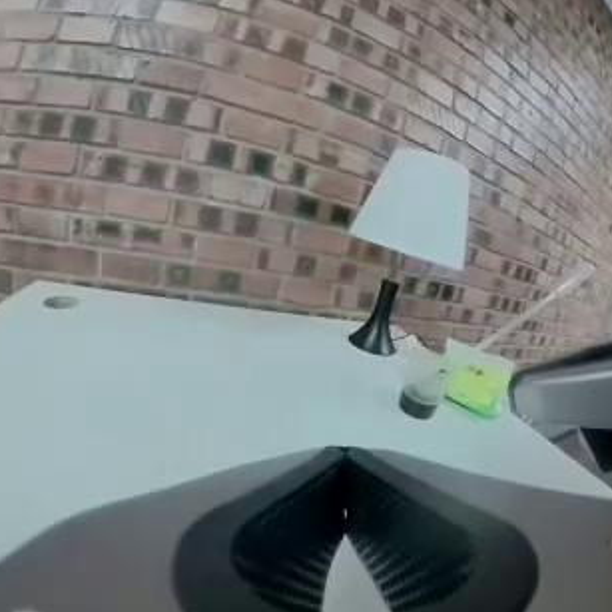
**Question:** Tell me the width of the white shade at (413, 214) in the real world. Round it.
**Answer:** Somewhere near 0.16 metres.

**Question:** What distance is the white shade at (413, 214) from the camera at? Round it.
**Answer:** I'd say 0.45 metres.

